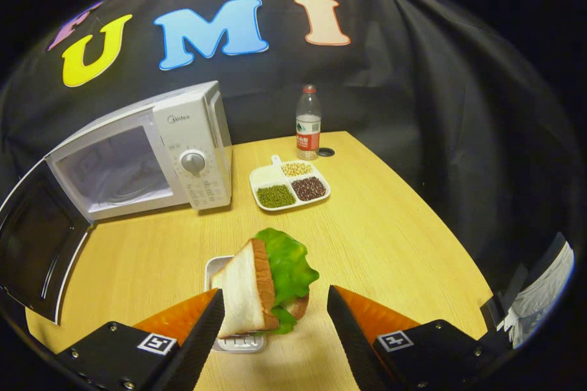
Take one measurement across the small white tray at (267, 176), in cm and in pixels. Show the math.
Real span ≈ 15.8 cm
Edges: (251, 189), (319, 172)
Apparent span = √((319 - 251)² + (189 - 172)²) = 70 px
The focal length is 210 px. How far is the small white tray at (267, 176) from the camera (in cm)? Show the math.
Depth = focal length × real span / apparent span = 210 × 15.8 / 70 = 47.4 cm
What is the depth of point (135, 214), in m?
0.43
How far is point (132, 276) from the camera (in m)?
0.30
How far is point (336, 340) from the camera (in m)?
0.21
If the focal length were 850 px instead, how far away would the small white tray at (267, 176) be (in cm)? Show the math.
Depth = focal length × real span / apparent span = 850 × 15.8 / 70 = 191.9 cm
